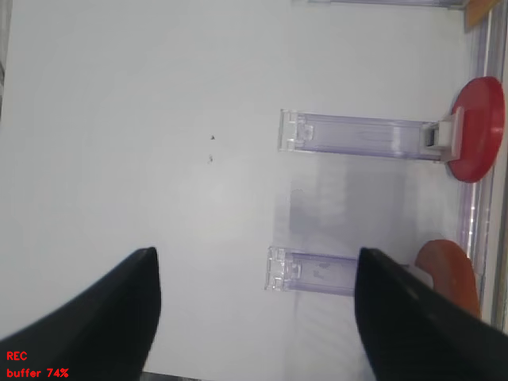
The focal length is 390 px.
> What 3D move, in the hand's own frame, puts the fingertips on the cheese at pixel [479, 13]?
right by 0.19 m; up by 0.07 m; forward by 0.24 m
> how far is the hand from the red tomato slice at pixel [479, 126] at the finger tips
about 0.23 m
